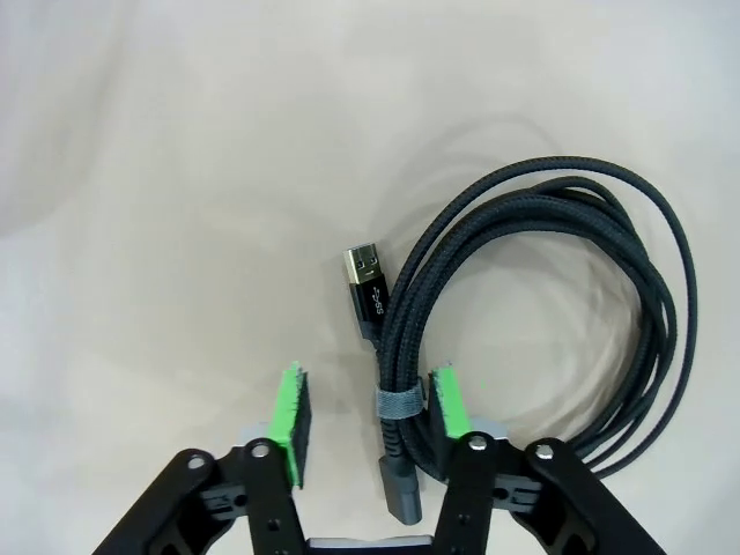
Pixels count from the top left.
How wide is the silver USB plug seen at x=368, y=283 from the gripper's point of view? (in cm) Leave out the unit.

1.3

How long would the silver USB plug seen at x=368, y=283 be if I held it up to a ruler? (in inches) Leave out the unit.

1.3

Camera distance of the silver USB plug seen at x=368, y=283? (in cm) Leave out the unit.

14.7

